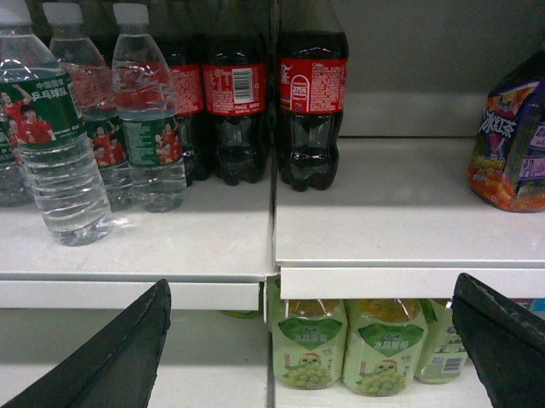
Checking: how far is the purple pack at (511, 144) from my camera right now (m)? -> Roughly 0.375 metres
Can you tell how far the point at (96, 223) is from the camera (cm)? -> Roughly 36.1 centimetres
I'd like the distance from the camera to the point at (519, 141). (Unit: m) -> Roughly 0.368 metres
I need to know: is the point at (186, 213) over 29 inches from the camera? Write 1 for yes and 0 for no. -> 0
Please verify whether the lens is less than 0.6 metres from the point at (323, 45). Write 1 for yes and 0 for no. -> 1
